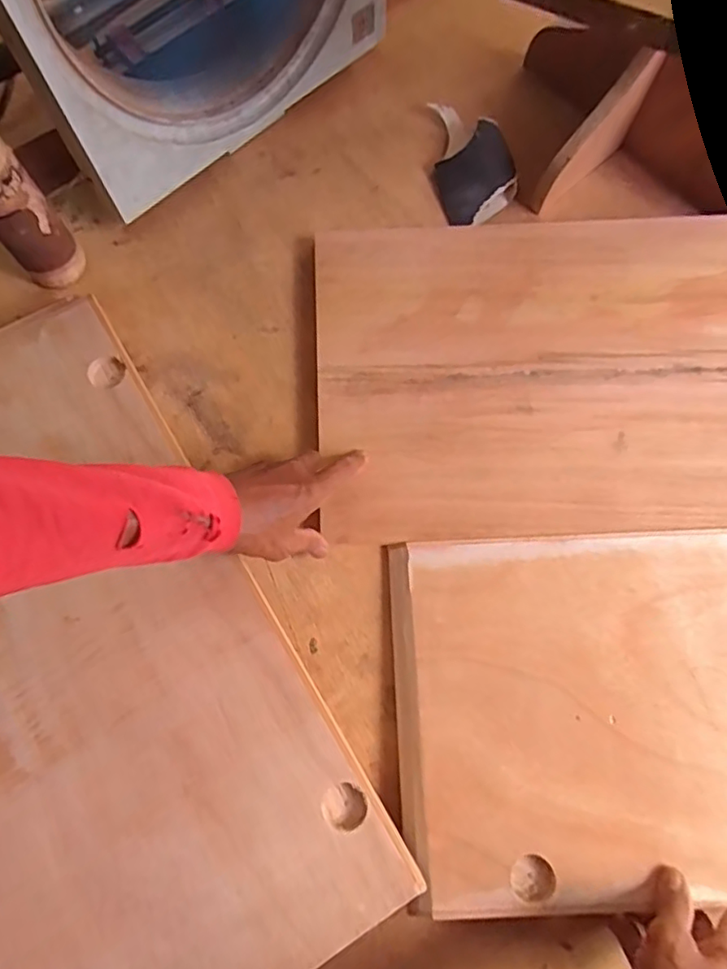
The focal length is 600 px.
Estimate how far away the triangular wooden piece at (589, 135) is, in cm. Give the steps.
Edges: (664, 54), (536, 214)
Real size ≈ 21.9 cm
Size in pixels = √((664 − 536)² + (214 − 54)²) = 205 px
Depth = focal length × real size ÷ size in pixels = 600 × 21.9 ÷ 205 = 64.1 cm
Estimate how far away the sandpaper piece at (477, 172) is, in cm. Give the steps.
Edges: (450, 106), (450, 226)
Real size ≈ 13.5 cm
Size in pixels = 226 − 106 = 120 px
Depth = focal length × real size ÷ size in pixels = 600 × 13.5 ÷ 120 = 67.5 cm
